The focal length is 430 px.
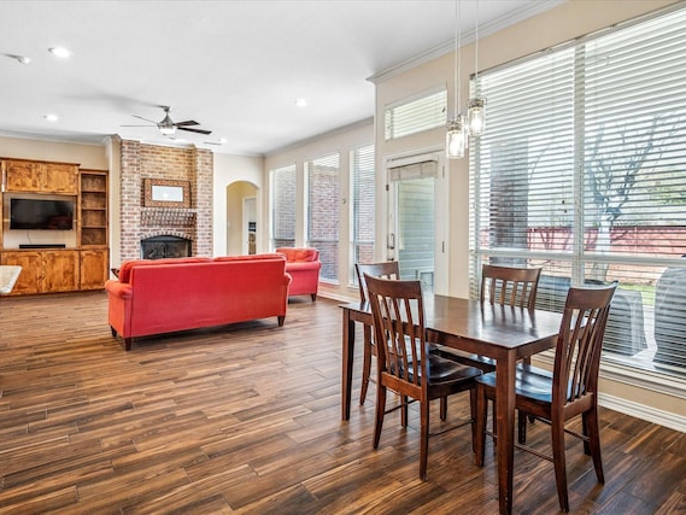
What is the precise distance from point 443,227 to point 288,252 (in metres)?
4.01

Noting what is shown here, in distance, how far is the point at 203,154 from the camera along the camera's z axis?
887 centimetres

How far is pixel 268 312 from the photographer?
206 inches

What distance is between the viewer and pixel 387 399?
10.2 feet

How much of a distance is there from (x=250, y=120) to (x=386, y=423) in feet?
18.2

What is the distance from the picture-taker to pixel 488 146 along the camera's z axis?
390 centimetres

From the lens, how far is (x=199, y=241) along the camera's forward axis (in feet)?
29.1

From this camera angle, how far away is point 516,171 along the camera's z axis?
3.70 m

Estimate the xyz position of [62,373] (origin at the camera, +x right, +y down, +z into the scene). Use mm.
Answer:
(-2323, 957, 3543)

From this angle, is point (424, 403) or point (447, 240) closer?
point (424, 403)

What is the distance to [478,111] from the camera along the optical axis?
2.21m

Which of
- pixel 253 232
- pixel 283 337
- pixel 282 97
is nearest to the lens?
pixel 283 337

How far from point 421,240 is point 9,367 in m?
3.97

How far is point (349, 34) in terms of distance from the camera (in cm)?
395

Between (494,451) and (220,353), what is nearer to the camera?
(494,451)

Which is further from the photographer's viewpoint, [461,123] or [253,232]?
[253,232]

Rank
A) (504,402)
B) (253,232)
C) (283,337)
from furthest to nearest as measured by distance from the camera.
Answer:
(253,232)
(283,337)
(504,402)

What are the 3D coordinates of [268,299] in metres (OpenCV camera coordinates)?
(-0.90, 0.51, 5.18)

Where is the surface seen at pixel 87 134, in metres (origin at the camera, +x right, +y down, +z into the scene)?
(-4.62, -2.22, 7.76)

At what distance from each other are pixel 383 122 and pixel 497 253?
6.88ft

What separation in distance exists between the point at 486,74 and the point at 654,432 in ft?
9.89

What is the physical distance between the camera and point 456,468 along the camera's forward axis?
221 cm

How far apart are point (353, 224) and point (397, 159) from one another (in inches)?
95.7
